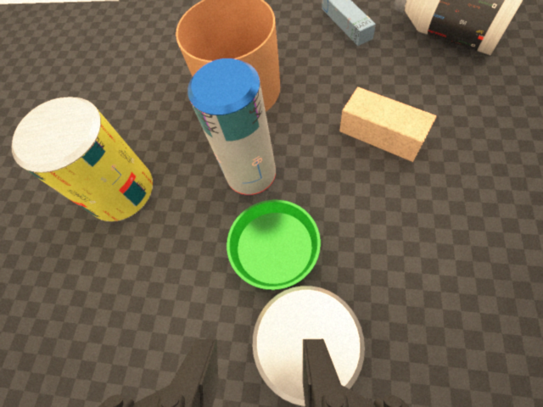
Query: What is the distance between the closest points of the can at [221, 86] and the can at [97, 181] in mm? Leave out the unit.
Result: 80
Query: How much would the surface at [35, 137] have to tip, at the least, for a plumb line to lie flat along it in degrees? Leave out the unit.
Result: 90
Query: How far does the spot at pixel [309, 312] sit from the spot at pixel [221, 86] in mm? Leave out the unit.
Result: 181
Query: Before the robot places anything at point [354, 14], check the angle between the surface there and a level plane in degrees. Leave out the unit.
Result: 0
